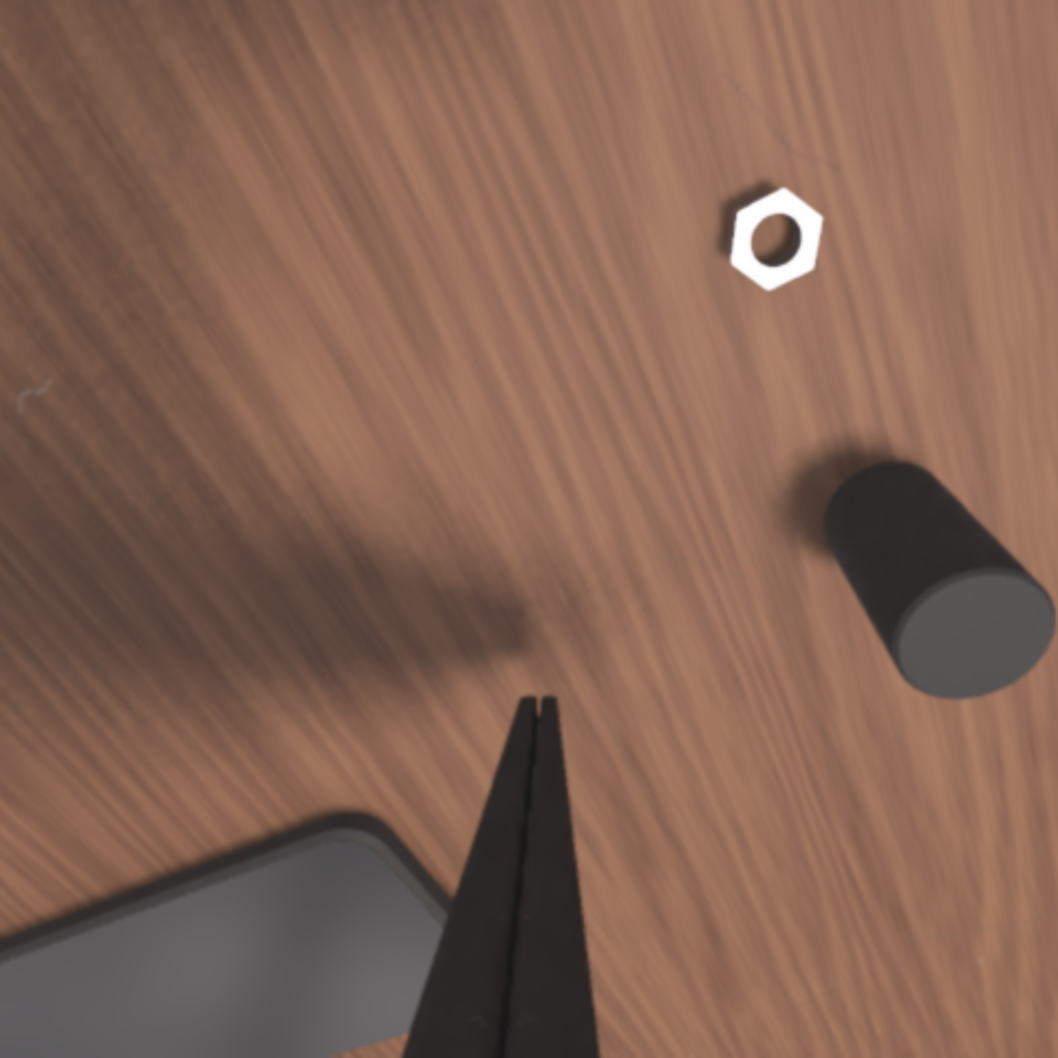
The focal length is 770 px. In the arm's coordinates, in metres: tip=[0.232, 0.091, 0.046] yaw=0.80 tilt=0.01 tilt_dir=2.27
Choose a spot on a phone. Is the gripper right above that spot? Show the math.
Phone: at (206, 959)
Going straight down, the gripper lands at: (547, 634)
Offset right in the image: about -0.092 m
Offset up in the image: about -0.095 m
Image right, in the arm's axes = (cos(yaw), sin(yaw)) = (cos(0.80), sin(0.80)) = (0.697, 0.717)
Image up, in the arm's axes = (-sin(yaw), cos(yaw)) = (-0.717, 0.697)
Move = offset right * image right + offset up * image up = -0.092 * (0.697, 0.717) + (-0.095) * (-0.717, 0.697) = (0.004, -0.132) m
New position = tip + move = (0.232, 0.091) + (0.004, -0.132) = (0.236, -0.041) m
Length of the move = sqrt(0.004^2 + (-0.132)^2) = 0.132 m
Lined up (within 0.02 m)? 0.132 >= 0.02, so no
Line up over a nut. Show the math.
Nut: at (792, 254)
Going straight down, the gripper lands at: (547, 634)
Offset right in the image: about 0.042 m
Offset up in the image: about 0.077 m
Image right, in the arm's axes = (cos(yaw), sin(yaw)) = (cos(0.80), sin(0.80)) = (0.697, 0.717)
Image up, in the arm's axes = (-sin(yaw), cos(yaw)) = (-0.717, 0.697)
Move = offset right * image right + offset up * image up = 0.042 * (0.697, 0.717) + 0.077 * (-0.717, 0.697) = (-0.026, 0.084) m
New position = tip + move = (0.232, 0.091) + (-0.026, 0.084) = (0.206, 0.175) m
Length of the move = sqrt((-0.026)^2 + 0.084^2) = 0.088 m
Lined up to begin with (within 0.02 m)? 0.088 >= 0.02, so no
